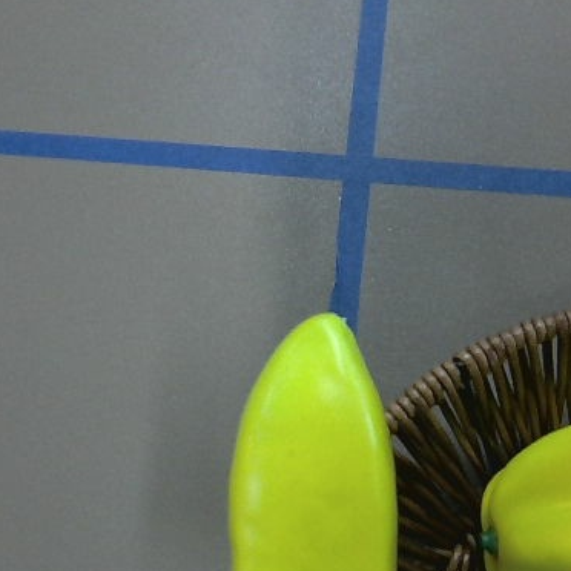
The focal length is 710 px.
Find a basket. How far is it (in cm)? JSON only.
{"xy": [562, 369], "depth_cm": 20.8}
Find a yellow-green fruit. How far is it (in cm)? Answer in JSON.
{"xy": [313, 496], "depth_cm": 13.6}
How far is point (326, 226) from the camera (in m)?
0.258
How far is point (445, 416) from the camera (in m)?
0.209
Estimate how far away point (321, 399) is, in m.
0.143
